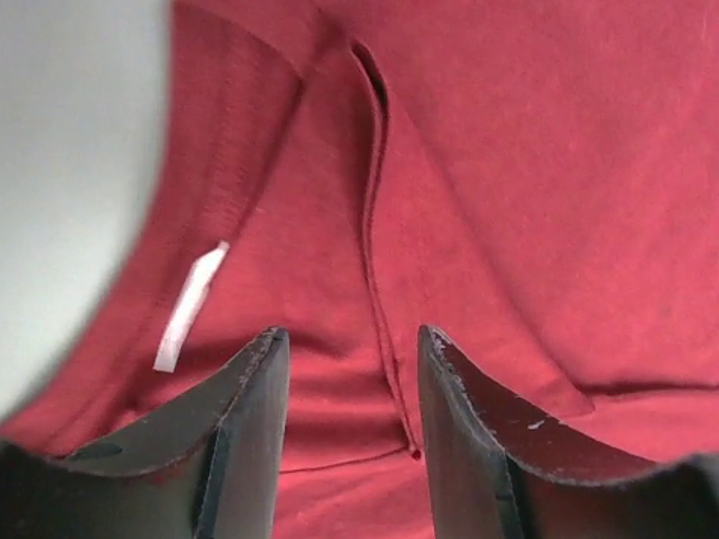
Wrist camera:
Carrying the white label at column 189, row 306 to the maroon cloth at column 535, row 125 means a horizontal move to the right in the frame.
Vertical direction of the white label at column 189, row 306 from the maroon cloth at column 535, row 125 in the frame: down
